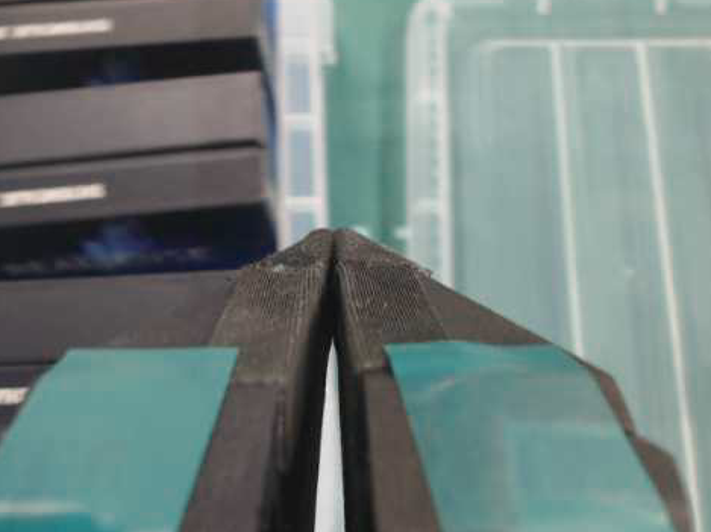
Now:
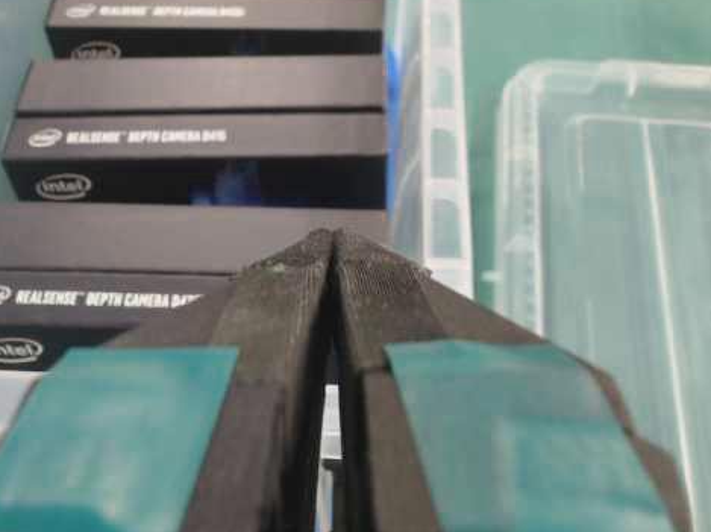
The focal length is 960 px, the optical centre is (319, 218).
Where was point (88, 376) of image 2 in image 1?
on the gripper
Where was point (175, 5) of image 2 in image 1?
[36, 21]
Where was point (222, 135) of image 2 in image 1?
[100, 191]
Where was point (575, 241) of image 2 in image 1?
[483, 195]
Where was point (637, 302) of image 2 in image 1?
[543, 259]
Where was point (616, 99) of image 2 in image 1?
[525, 19]
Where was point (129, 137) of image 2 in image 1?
[6, 200]
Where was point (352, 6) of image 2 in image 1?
[222, 6]
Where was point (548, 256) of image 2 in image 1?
[456, 215]
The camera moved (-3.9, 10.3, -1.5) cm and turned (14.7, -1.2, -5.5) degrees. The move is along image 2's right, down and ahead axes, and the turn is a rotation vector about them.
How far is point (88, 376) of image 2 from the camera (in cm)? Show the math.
In image 1: it moves with the camera, so can't triangulate
Depth ≈ 8.4 cm
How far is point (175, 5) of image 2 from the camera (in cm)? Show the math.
In image 1: (36, 21)
Lens distortion: small
Without the rotation = (36, 21) rotated by (-14.7, 1.2, 5.5) degrees = (72, 246)
Shift in y = 246 - 5 = 241 px
Pixels from centre = 246 - 218 = 28 px
Depth = (focal length · move down - pixels from centre · move ahead) / shift = (960 · 10.3 - 28 · (-1.5)) / 241 = (9888 - (-42)) / 241 = 9930 / 241 = 41.2 cm
